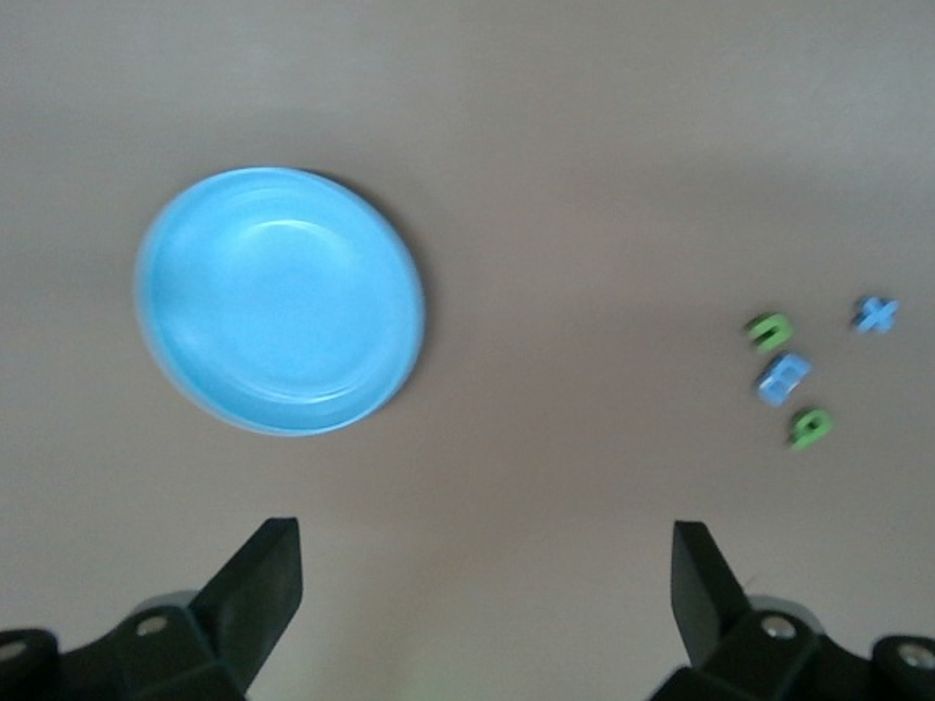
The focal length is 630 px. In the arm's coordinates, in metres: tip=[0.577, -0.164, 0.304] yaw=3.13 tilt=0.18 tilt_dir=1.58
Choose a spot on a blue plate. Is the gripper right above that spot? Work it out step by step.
Blue plate: at (280, 300)
Spot straight below the gripper: (509, 287)
Gap right in the image ≈ -0.170 m
Gap up in the image ≈ -0.005 m
Image right, in the arm's axes = (cos(yaw), sin(yaw)) = (cos(3.13), sin(3.13)) = (-1.000, 0.012)
Image up, in the arm's axes = (-sin(yaw), cos(yaw)) = (-0.012, -1.000)
Move = gap right × image right + gap up × image up = -0.170 × (-1.000, 0.012) + (-0.005) × (-0.012, -1.000) = (0.170, 0.003) m
New position = tip + move = (0.577, -0.164) + (0.170, 0.003) = (0.747, -0.161) m
Distance to move = √(0.170² + 0.003²) = 0.170 m
Lined up (within 0.02 m)? 0.170 ≥ 0.02, so no
